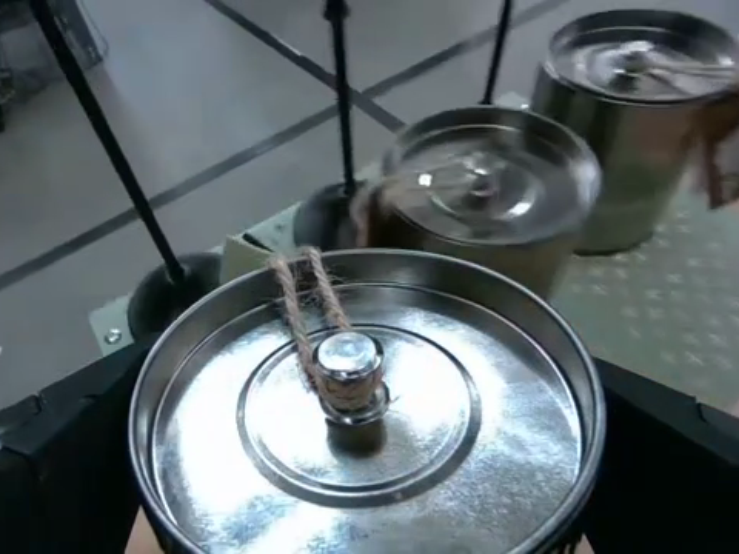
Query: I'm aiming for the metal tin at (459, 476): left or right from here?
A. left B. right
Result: B. right
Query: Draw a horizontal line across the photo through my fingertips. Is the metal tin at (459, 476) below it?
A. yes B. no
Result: A. yes
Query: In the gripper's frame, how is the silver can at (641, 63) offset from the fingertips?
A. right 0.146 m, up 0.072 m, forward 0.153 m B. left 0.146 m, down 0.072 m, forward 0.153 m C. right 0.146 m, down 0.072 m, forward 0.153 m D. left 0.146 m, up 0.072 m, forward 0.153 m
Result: A. right 0.146 m, up 0.072 m, forward 0.153 m
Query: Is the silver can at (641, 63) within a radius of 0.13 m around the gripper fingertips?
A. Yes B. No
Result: B. No
